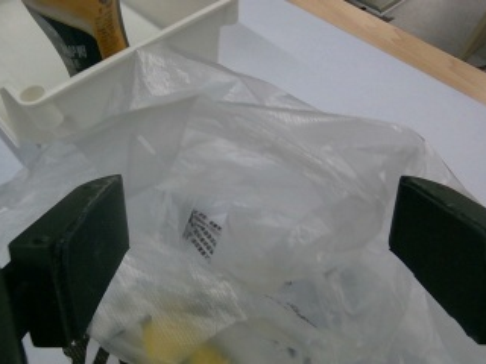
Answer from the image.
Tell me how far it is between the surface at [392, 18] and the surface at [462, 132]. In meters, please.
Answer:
~1.546 meters
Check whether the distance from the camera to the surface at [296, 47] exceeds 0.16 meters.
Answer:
yep
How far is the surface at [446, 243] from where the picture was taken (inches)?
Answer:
~3.0 inches
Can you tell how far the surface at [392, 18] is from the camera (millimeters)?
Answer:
~1559 millimeters
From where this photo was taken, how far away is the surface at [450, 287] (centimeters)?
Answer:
~7.4 centimeters
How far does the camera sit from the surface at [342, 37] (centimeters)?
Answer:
~37.4 centimeters
